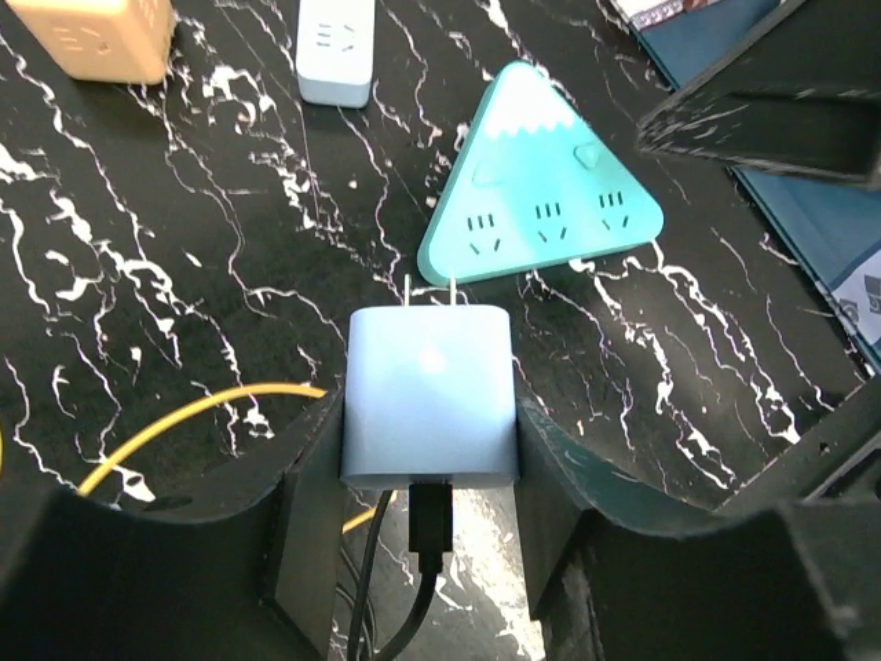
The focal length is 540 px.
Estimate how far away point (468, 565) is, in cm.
29.6
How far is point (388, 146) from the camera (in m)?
0.338
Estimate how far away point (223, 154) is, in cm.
31.6
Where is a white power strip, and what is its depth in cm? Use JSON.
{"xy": [335, 28], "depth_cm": 31.6}
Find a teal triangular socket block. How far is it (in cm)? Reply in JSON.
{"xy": [537, 196], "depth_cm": 30.8}
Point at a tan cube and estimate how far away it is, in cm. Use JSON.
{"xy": [99, 40], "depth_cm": 27.7}
